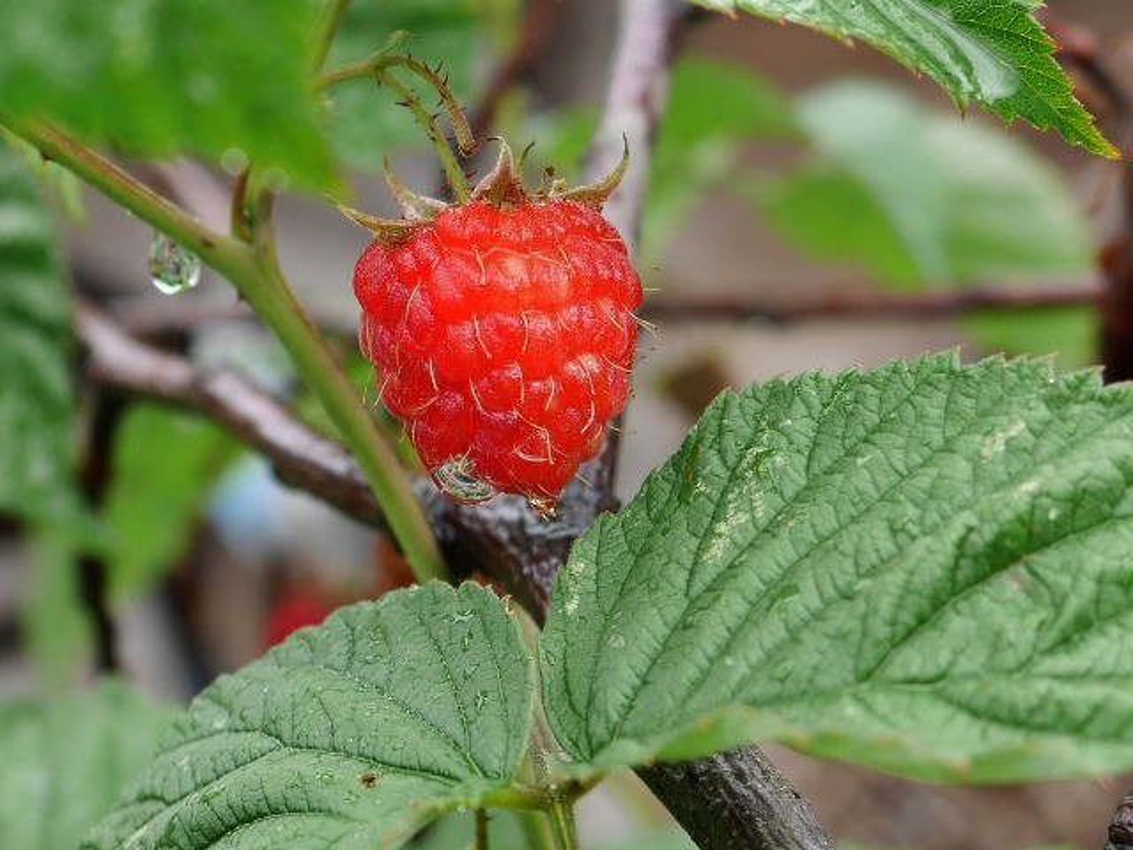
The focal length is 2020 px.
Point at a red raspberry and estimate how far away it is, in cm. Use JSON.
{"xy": [501, 335], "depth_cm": 12.8}
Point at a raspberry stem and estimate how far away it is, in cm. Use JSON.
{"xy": [273, 314], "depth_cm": 13.7}
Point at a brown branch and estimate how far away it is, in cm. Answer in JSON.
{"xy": [331, 468], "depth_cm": 15.2}
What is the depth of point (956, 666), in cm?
11.0
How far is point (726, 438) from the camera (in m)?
0.125
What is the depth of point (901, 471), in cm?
11.9
